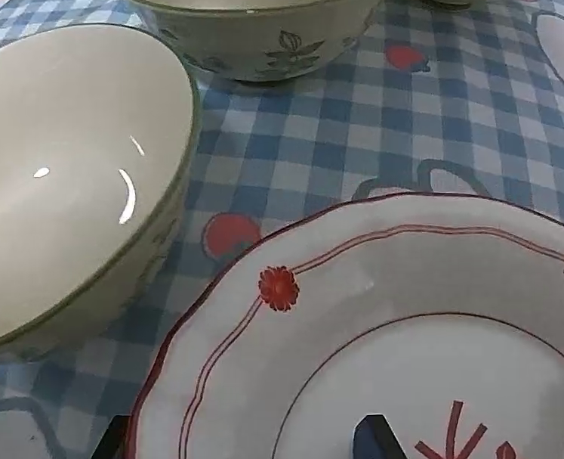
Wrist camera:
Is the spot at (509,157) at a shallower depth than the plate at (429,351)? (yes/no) No.
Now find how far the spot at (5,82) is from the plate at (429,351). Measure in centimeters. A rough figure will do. Straight line: 18cm.
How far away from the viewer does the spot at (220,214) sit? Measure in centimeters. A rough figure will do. Approximately 19cm.
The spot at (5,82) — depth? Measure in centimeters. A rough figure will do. Looks like 15cm.
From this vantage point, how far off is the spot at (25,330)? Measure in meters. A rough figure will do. Roughly 0.08m.
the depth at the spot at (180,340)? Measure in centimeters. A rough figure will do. The depth is 12cm.
